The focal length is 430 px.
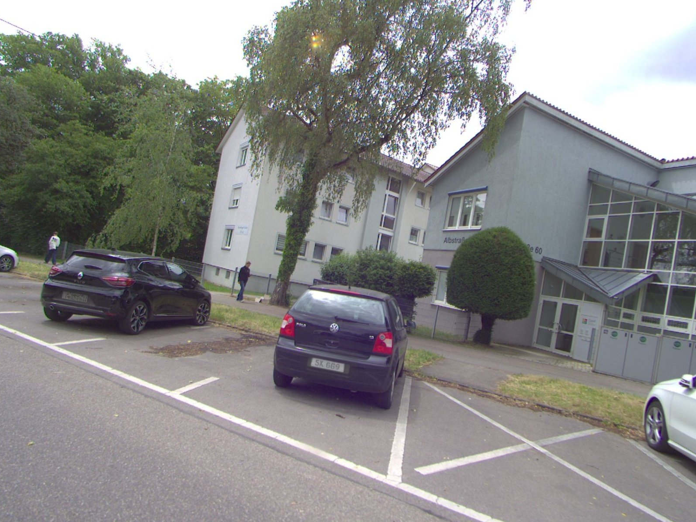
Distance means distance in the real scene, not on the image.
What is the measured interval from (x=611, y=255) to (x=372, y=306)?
17644mm

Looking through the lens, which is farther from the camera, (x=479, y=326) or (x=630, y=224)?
(x=630, y=224)

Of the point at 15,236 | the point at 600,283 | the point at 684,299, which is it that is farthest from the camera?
the point at 15,236

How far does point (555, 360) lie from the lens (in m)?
13.8

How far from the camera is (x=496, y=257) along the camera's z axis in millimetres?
13620

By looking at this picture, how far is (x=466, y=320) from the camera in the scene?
17.8 m

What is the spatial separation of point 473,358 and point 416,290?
4.11 meters

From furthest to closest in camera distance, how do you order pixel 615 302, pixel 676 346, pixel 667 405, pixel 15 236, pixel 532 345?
pixel 15 236
pixel 532 345
pixel 615 302
pixel 676 346
pixel 667 405

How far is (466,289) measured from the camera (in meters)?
13.9

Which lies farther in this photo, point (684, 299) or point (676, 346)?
point (684, 299)

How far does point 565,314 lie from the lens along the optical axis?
18.5 m

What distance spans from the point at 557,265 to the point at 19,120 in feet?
84.9

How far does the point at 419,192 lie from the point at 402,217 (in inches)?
106

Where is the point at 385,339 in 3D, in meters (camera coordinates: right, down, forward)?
(0.46, 0.93, 5.23)

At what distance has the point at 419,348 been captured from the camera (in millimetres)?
11526

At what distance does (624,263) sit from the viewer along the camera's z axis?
665 inches

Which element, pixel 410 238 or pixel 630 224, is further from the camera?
pixel 410 238

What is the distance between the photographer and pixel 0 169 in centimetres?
2098

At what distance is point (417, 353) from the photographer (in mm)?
9924

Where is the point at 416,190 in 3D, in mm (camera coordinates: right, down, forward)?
(4937, -4858, 30767)

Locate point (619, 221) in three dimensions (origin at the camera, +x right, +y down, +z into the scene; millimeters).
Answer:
(12553, -1777, 19813)

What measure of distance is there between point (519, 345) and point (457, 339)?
11.4 ft

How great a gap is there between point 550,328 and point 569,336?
188 centimetres
